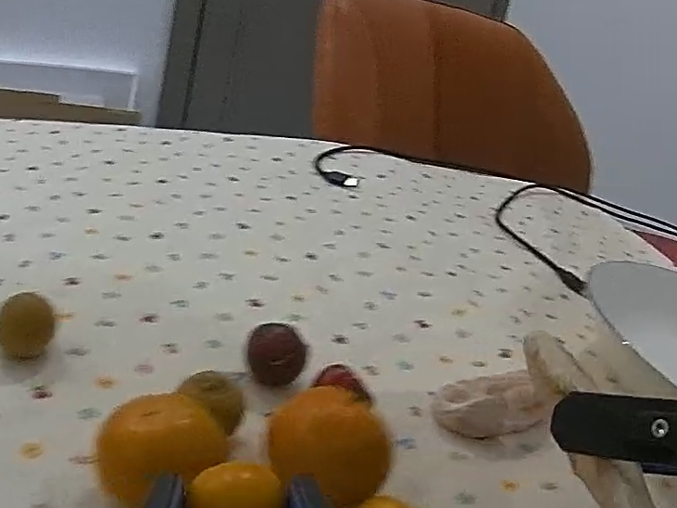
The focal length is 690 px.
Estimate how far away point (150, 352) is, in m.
0.29
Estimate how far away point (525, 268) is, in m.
0.45
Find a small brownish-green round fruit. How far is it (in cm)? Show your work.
Position in the image: (28, 320)
Edges: (25, 292), (25, 359)
Span in the image = 359 - 292 = 67 px
Actual span ≈ 2.6 cm
Distance = focal length · actual span / span in the image = 690 · 2.6 / 67 = 26.8 cm
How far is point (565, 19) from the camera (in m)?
1.44
